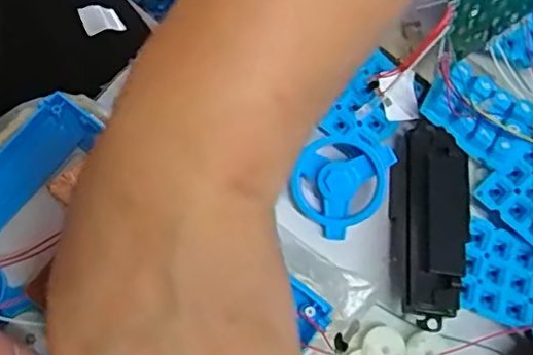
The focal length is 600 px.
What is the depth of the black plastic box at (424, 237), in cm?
30.9
